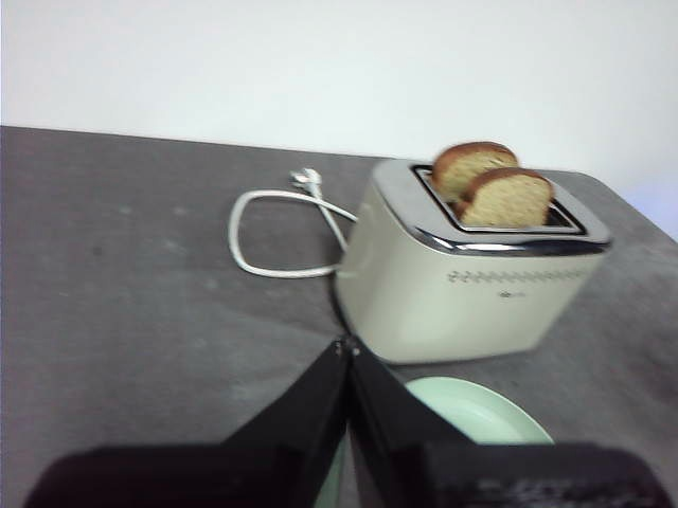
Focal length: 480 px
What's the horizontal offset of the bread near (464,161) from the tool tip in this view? right 11.6 centimetres
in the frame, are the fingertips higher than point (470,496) yes
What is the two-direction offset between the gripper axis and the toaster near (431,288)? right 7.7 centimetres and down 11.1 centimetres
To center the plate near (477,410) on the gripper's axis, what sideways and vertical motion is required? right 13.1 centimetres and down 24.5 centimetres
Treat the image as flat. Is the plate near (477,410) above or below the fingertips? below
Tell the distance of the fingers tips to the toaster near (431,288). approximately 31.5 centimetres
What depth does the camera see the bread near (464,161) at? approximately 47.6 centimetres
